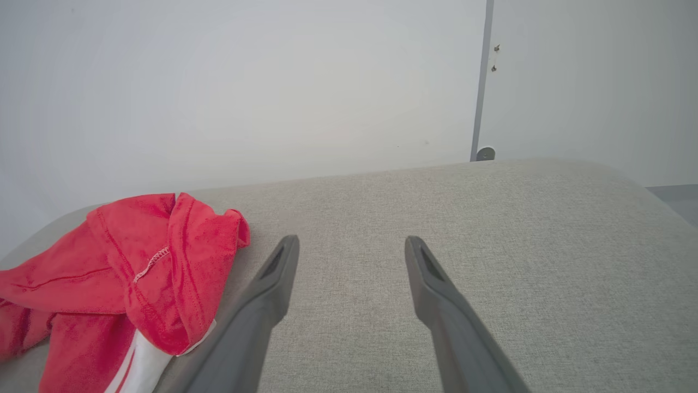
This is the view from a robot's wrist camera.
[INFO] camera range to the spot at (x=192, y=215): 0.282 m
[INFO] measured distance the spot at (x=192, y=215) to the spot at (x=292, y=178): 0.422 m
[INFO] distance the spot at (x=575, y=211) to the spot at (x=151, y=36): 0.754 m
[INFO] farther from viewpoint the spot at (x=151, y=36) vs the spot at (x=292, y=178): the spot at (x=292, y=178)
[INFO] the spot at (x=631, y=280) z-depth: 0.232 m
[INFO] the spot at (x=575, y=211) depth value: 0.309 m
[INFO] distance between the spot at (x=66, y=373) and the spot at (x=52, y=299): 0.074 m
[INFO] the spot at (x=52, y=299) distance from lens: 0.234 m
